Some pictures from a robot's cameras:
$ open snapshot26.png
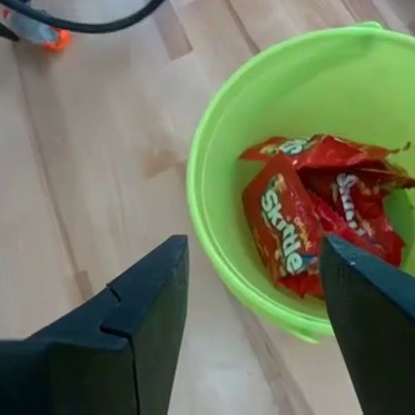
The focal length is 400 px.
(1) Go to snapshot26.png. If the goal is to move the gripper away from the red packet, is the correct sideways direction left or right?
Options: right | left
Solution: left
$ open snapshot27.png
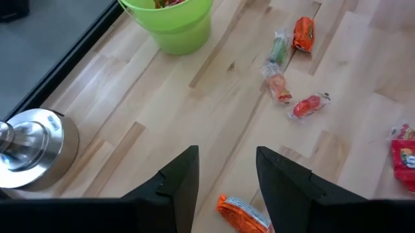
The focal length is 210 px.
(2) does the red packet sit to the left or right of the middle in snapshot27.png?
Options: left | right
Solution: right
